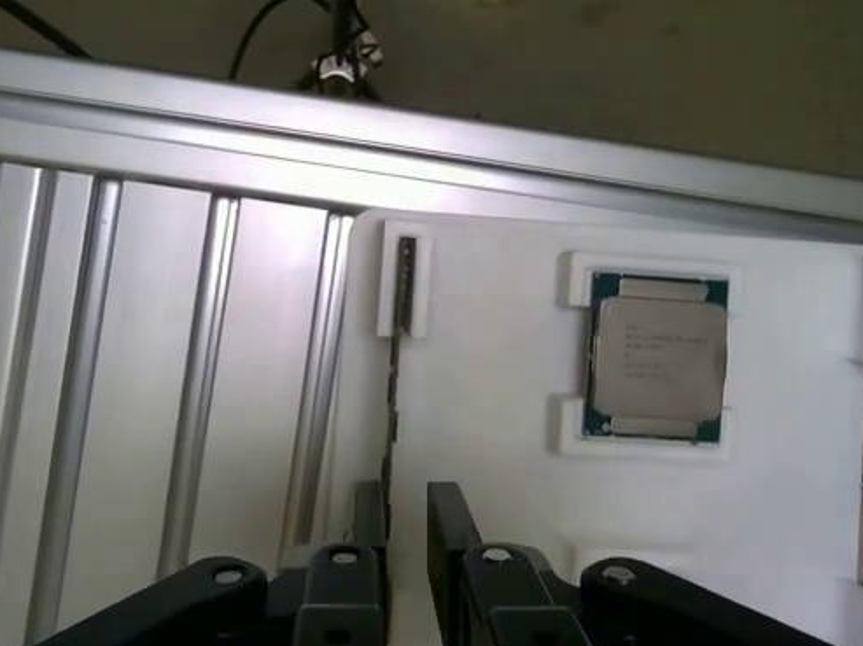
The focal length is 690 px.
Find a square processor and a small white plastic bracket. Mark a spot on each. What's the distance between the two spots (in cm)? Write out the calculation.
Square processor: pixel (659, 330), depth ≈ 21.7 cm
Small white plastic bracket: pixel (398, 230), depth ≈ 20.5 cm
Gap in the image plane ≈ 8.9 cm
Depth gap = 21.7 - 20.5 = 1.2 cm
Distance = sqrt(gap in the image plane^2 + depth gap^2) = sqrt(8.9^2 + 1.2^2) = 9.0 cm
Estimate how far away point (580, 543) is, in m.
0.23
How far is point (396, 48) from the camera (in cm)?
111.1
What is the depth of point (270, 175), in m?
0.23
